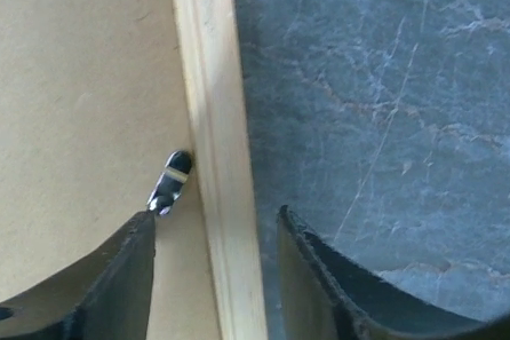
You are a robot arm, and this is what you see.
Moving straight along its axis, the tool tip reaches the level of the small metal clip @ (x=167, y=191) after 1.0cm.
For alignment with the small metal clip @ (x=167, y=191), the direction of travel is left.
